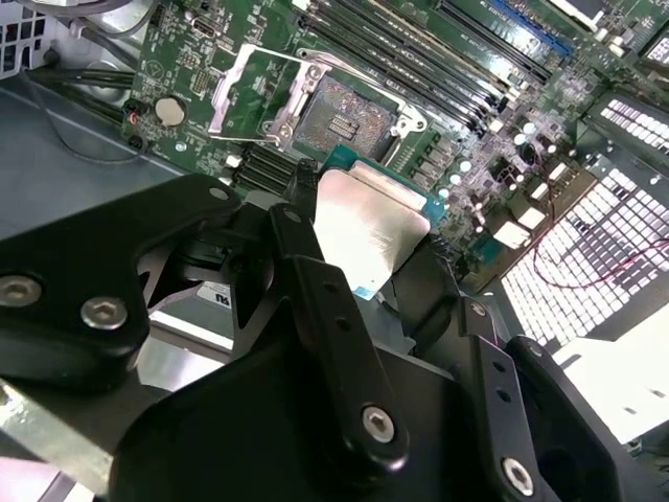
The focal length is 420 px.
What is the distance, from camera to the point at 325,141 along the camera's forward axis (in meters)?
0.303

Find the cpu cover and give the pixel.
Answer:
[249,93]

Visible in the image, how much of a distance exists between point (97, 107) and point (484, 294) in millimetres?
334

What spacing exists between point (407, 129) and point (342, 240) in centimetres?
17.2

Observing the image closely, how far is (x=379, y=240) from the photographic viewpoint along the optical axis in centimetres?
15.0

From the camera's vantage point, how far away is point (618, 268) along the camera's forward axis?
0.774 ft

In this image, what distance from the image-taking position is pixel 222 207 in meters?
0.098

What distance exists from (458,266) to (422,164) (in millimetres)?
104

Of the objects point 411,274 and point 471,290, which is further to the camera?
point 471,290

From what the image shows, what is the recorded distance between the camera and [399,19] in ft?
0.826

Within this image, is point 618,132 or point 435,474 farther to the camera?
point 618,132

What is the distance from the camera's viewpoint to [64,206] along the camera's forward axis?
24.0 centimetres

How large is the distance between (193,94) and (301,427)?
28.0 cm

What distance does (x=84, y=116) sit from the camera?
0.309m

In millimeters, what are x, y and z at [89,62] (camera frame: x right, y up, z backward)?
(-176, 135, -297)

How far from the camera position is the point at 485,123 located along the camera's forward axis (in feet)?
0.922

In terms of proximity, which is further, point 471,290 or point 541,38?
point 471,290

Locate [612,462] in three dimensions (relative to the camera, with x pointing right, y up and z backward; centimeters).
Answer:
(5.5, -4.2, -8.0)
